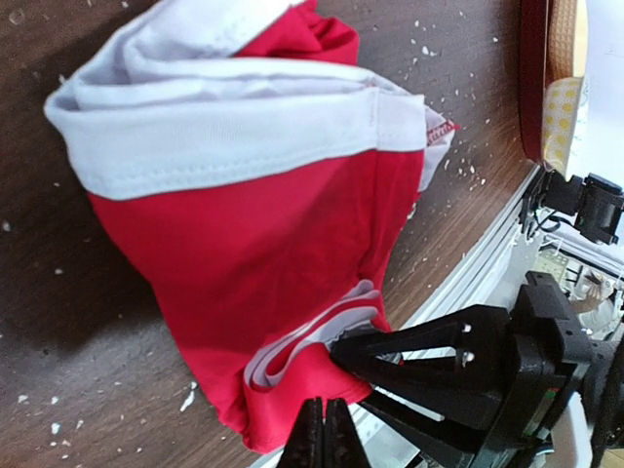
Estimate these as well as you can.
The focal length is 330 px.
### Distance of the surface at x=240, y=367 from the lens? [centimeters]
11.2

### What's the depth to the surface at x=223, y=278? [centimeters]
8.8

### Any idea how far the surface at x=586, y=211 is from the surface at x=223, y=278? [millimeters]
491

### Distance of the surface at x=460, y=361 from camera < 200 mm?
yes

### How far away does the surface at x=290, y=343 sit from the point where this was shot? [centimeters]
12.9

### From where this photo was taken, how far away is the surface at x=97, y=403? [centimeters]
9.2

